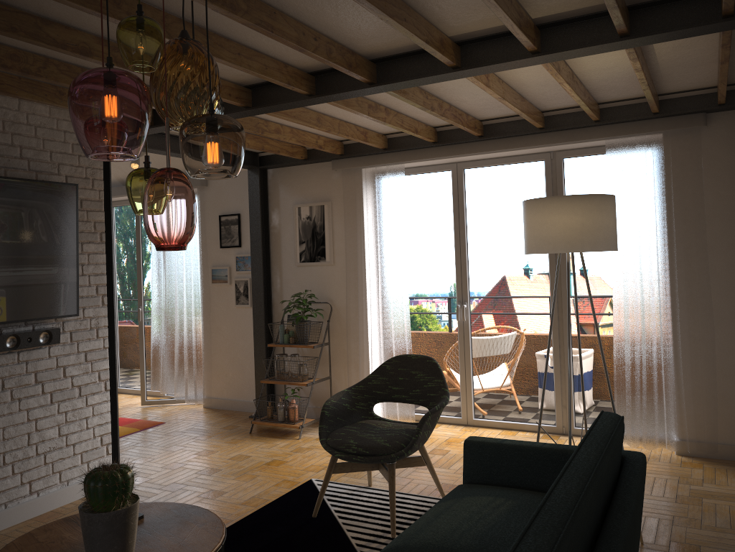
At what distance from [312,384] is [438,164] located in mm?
2185

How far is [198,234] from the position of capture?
654 cm

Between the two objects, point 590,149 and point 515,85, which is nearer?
point 515,85

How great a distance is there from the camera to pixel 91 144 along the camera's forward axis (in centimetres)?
175

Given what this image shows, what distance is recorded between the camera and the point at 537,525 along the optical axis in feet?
5.08

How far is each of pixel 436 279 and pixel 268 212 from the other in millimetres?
1756

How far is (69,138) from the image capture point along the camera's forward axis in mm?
4102

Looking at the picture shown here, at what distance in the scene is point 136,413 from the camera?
251 inches

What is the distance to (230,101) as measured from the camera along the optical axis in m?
3.65

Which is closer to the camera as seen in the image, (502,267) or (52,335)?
(52,335)

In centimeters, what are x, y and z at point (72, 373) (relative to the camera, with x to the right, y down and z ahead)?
(-188, 79, 405)

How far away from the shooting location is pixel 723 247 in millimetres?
4317

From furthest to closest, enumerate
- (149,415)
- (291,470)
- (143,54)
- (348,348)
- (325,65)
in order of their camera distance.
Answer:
(149,415), (348,348), (291,470), (325,65), (143,54)

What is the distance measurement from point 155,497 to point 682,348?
3627 mm

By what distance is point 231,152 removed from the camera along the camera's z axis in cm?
184

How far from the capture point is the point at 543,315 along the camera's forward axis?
16.8 feet

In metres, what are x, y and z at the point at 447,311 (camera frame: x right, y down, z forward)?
(0.69, 0.54, 5.52)

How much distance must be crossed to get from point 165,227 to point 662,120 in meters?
3.83

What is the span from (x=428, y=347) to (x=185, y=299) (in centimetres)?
262

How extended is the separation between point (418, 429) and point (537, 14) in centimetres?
214

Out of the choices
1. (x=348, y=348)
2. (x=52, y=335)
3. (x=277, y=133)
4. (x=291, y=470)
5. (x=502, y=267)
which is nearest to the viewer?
(x=52, y=335)

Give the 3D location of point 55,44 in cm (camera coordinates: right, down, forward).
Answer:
(-131, -86, 267)
